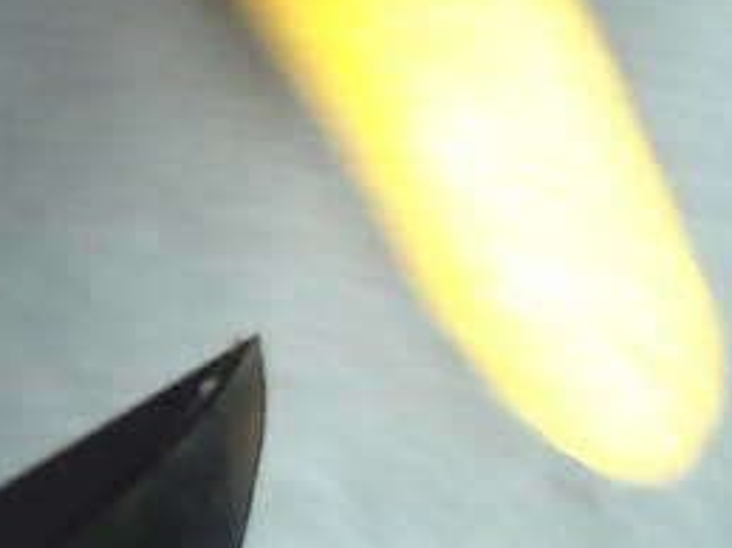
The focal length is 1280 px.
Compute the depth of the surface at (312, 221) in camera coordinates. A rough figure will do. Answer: 23cm from the camera.
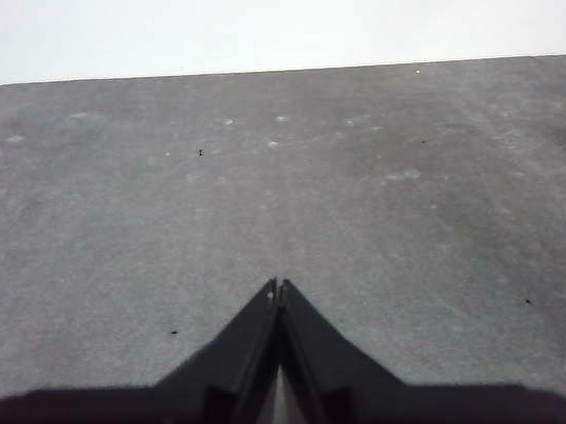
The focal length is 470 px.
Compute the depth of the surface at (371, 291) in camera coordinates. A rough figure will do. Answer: 31cm from the camera.
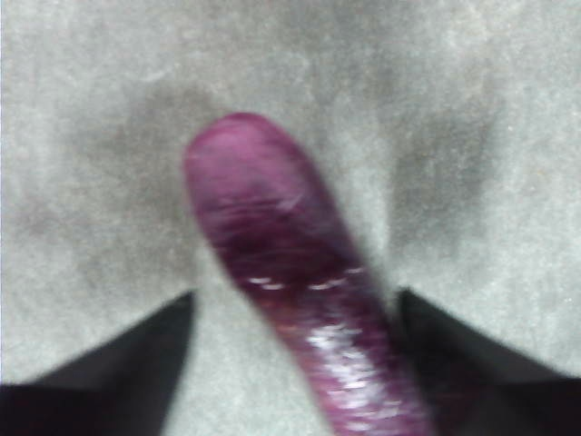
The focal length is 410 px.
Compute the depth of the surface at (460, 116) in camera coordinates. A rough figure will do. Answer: 15cm from the camera.
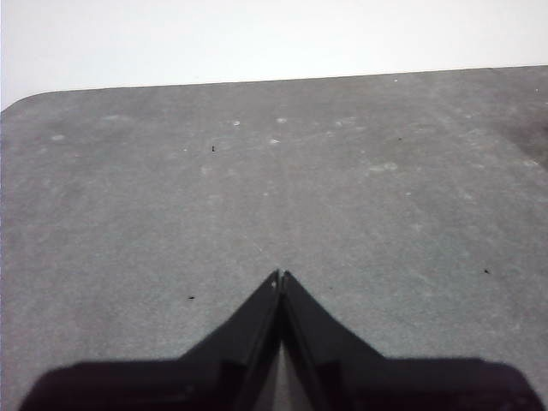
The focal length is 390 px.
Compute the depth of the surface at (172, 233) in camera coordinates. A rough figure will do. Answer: 34cm from the camera.
